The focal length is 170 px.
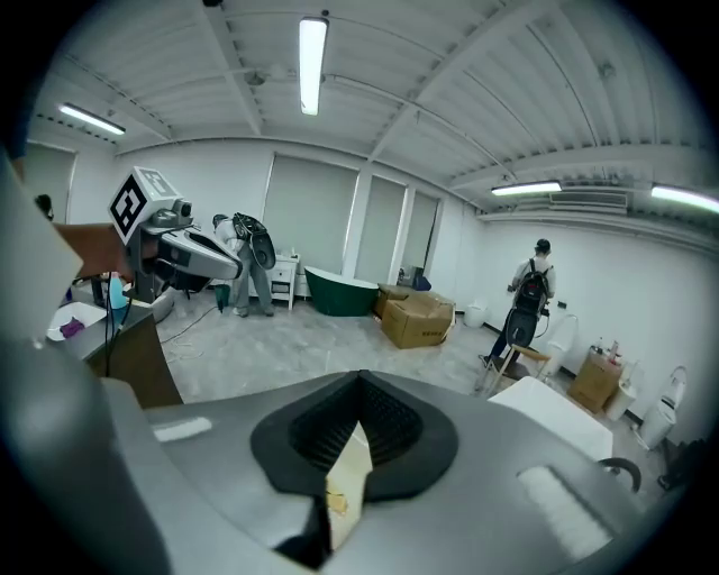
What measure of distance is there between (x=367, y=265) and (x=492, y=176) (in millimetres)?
2837

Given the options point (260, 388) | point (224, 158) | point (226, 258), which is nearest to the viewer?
point (226, 258)

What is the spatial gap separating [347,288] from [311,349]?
1164mm

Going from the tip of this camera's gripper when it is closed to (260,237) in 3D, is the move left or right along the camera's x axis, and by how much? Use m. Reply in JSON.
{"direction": "left", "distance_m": 1.165}

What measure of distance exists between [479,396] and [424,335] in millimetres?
1018

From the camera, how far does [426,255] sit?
3.87 metres

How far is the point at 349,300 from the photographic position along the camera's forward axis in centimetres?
276.4

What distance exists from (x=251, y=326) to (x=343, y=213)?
8.234 feet

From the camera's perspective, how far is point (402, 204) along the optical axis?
3339 mm

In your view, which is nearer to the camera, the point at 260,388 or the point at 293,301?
the point at 260,388

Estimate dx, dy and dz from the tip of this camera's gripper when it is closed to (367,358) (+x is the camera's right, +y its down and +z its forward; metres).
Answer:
(0.114, 0.744, 1.719)

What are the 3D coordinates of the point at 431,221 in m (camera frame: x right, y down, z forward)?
(1.729, -1.562, 3.662)

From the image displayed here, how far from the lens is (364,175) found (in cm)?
289.3

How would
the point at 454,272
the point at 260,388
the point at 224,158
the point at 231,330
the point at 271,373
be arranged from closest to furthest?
the point at 260,388
the point at 271,373
the point at 231,330
the point at 224,158
the point at 454,272

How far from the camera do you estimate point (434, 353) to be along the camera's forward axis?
2.14 meters

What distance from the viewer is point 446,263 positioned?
3797 mm

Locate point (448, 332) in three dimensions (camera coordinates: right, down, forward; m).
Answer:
(1.680, 0.836, 2.886)

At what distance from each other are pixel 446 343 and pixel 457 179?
126.03 inches

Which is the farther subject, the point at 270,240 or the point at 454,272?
the point at 454,272

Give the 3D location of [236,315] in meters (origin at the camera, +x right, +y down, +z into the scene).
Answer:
(-1.726, 0.382, 2.090)

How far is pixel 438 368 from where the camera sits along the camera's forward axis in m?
1.81

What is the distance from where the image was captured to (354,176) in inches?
116.96

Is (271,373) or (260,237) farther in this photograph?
(260,237)

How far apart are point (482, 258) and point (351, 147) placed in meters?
4.07

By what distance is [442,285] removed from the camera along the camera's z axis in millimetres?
3916

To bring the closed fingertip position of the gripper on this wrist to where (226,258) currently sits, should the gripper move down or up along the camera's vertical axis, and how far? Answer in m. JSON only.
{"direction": "up", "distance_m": 0.091}

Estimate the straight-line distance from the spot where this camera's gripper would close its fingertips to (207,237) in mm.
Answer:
247
